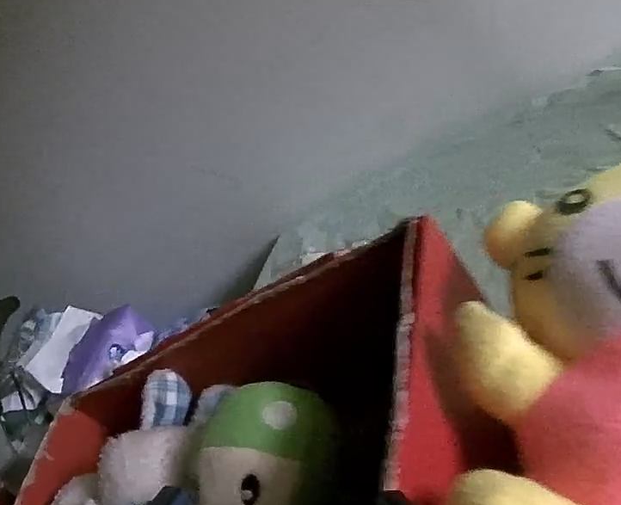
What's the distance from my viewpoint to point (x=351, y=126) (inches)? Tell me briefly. From where the picture was taken, point (x=351, y=126) is about 26.4 in away.
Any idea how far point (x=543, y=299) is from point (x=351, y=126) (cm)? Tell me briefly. In the real scene, point (x=543, y=299) and point (x=351, y=126) are separated by 48.7 cm, point to point.
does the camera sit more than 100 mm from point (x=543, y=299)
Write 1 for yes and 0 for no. 1
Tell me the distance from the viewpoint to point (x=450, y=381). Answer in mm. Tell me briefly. Point (x=450, y=381) is at a depth of 229 mm.
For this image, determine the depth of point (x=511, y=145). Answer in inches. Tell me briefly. The range from the camera to point (x=511, y=145) is 21.9 in.
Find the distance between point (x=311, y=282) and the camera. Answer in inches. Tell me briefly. From the lens, point (x=311, y=282) is about 12.5 in away.
